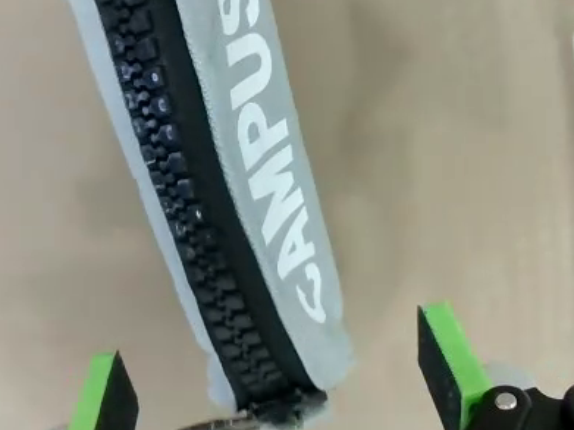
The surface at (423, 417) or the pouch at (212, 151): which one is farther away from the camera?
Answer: The more distant is the surface at (423, 417).
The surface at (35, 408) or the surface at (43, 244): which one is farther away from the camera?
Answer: The more distant is the surface at (35, 408).
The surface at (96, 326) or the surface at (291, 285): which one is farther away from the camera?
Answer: The more distant is the surface at (96, 326).
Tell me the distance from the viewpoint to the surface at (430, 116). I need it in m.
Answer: About 0.242m from the camera.
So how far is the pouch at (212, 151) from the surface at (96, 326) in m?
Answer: They're about 0.172m apart.
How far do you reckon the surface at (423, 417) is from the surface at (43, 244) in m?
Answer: They're about 0.253m apart.
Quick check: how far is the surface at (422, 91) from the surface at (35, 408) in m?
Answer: Around 0.290m.
